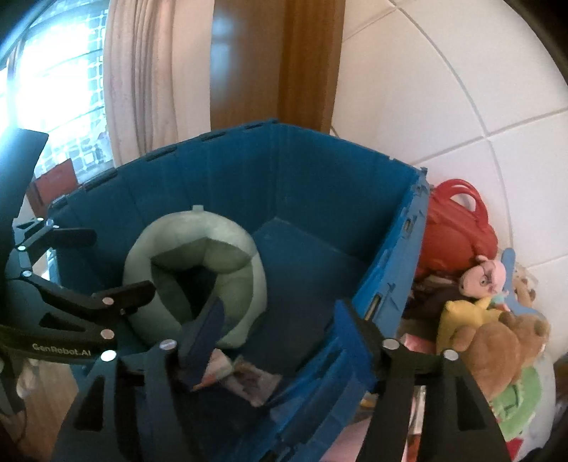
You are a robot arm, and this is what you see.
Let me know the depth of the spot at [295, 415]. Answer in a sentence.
The depth of the spot at [295, 415] is 0.080 metres.

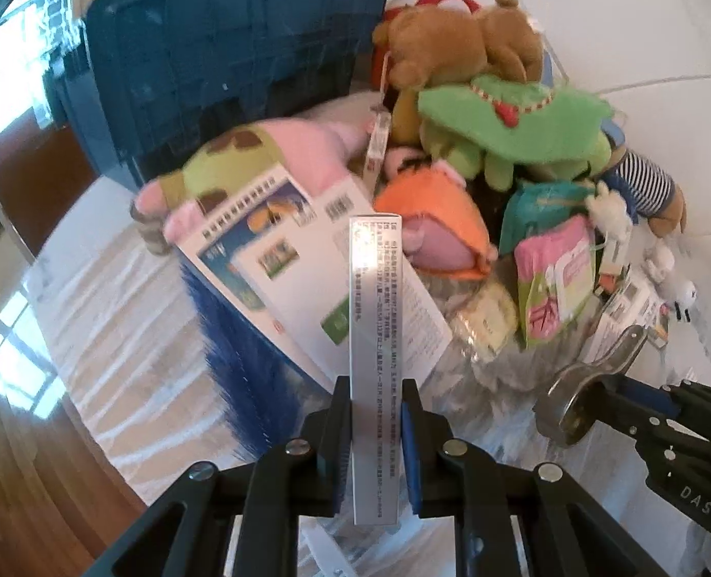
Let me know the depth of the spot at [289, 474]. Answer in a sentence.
The depth of the spot at [289, 474] is 0.068 metres.

